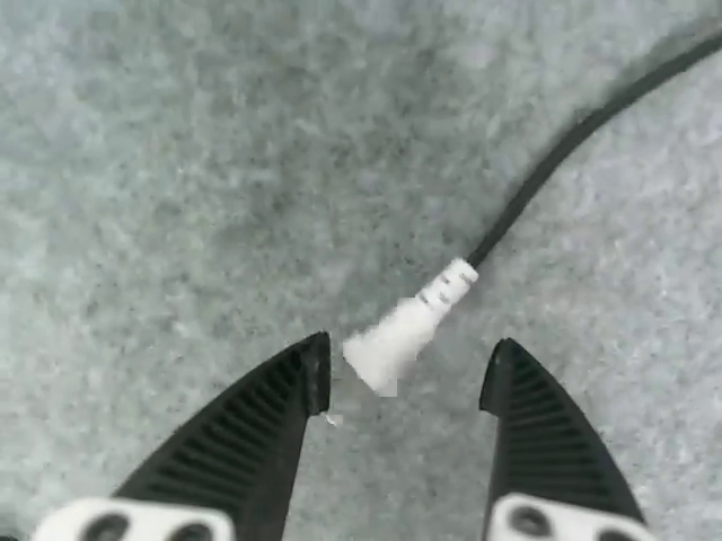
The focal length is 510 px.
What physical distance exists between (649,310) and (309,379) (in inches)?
3.60

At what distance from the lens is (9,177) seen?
138 mm

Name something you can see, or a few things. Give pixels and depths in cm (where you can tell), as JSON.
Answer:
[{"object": "white plug", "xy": [389, 344], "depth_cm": 13.8}, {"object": "slanting cord", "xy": [564, 147]}]

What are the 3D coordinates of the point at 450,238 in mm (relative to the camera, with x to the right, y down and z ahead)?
(20, -9, 134)

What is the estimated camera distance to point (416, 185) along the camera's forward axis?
5.13 inches

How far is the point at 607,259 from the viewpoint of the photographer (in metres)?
0.13

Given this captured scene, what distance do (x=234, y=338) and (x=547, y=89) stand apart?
10.6 cm

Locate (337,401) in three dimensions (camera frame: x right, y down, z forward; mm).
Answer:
(-10, 38, 150)

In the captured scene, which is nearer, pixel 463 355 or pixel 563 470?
pixel 563 470

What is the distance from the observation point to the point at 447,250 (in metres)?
0.14

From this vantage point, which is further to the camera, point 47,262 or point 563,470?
point 47,262

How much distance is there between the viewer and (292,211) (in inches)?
5.28

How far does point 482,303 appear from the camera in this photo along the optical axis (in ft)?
0.45

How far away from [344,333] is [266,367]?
0.04 m

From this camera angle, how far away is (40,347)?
15.2 centimetres

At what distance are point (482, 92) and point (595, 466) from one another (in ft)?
0.28

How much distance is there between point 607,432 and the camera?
5.76 inches
